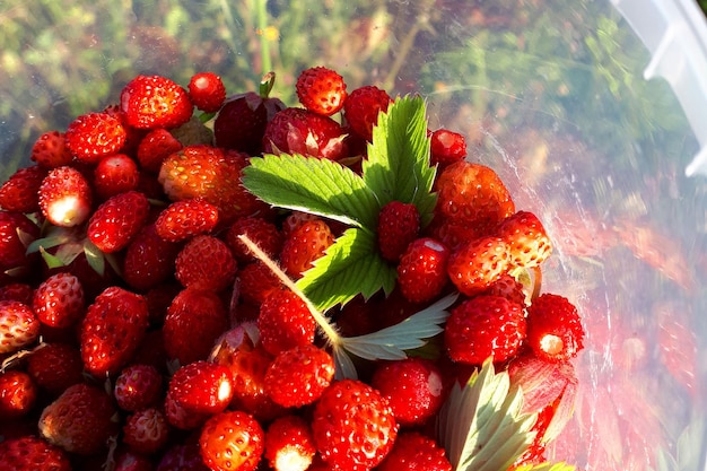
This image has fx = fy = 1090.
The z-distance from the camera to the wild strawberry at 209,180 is 0.215 meters.
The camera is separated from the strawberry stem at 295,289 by 0.187 meters.
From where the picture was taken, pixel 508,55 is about 0.242 meters away.
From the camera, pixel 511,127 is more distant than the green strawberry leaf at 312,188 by 0.039 meters.
